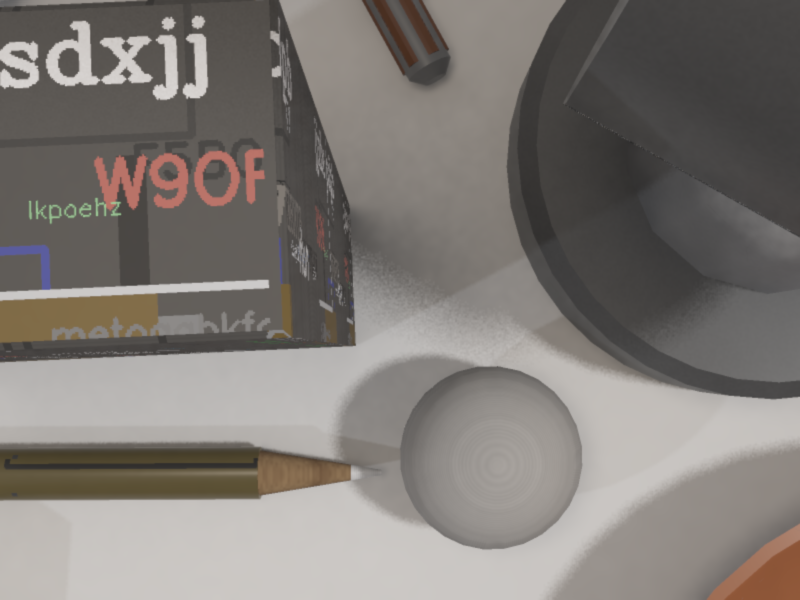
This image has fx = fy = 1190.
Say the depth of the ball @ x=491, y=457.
Roughly 25.8 cm from the viewpoint.
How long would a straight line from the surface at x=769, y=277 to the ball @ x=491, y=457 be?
About 7.0 cm.
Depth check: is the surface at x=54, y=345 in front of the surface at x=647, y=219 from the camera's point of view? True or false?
True
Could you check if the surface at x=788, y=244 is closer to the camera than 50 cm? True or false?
True
